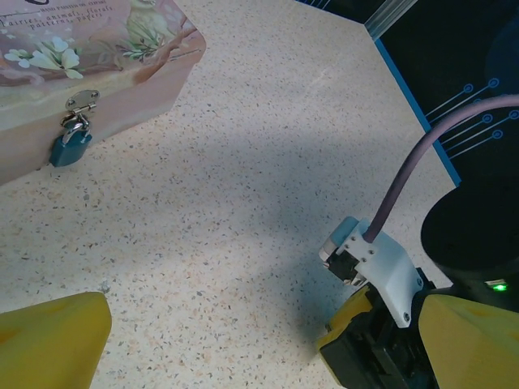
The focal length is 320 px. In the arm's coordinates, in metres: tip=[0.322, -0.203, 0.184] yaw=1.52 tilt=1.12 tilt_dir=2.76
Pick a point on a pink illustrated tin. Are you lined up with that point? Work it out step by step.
Pink illustrated tin: pixel (97, 73)
Spot straight below the gripper: (130, 351)
Offset right in the picture ≈ -0.072 m
Offset up in the picture ≈ 0.149 m
Picture right, in the arm's axes = (cos(yaw), sin(yaw)) = (cos(1.52), sin(1.52)) = (0.051, 0.999)
Picture up, in the arm's axes = (-sin(yaw), cos(yaw)) = (-0.999, 0.051)
Move = offset right × picture right + offset up × picture up = -0.072 × (0.051, 0.999) + 0.149 × (-0.999, 0.051) = (-0.153, -0.064) m
Goal = tip + move = (0.322, -0.203) + (-0.153, -0.064) = (0.169, -0.267) m
Distance to move = √((-0.153)² + (-0.064)²) = 0.166 m
Lined up (within 0.02 m)? 0.166 ≥ 0.02, so no
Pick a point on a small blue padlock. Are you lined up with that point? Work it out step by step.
Small blue padlock: pixel (66, 151)
Spot straight below the gripper: (130, 351)
Offset right in the picture ≈ -0.077 m
Offset up in the picture ≈ 0.123 m
Picture right, in the arm's axes = (cos(yaw), sin(yaw)) = (cos(1.52), sin(1.52)) = (0.051, 0.999)
Picture up, in the arm's axes = (-sin(yaw), cos(yaw)) = (-0.999, 0.051)
Move = offset right × picture right + offset up × picture up = -0.077 × (0.051, 0.999) + 0.123 × (-0.999, 0.051) = (-0.127, -0.071) m
Goal = tip + move = (0.322, -0.203) + (-0.127, -0.071) = (0.195, -0.274) m
Distance to move = √((-0.127)² + (-0.071)²) = 0.145 m
Lined up (within 0.02 m)? 0.145 ≥ 0.02, so no
